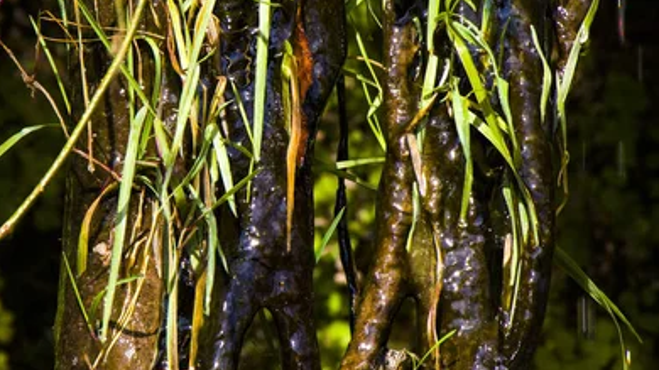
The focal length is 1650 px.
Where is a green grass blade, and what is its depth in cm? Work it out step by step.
Location: (122, 213)
Opposite edges: (102, 337), (141, 108)
Size in the image = sqrt((141 - 102)**2 + (337 - 108)**2) = 232 px
Physical size ~ 11.5 cm
Distance = focal length * physical size / size in the image = 1650 * 11.5 / 232 = 81.8 cm
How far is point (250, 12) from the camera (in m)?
0.872
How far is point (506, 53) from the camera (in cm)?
90.5
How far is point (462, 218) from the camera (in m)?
0.898
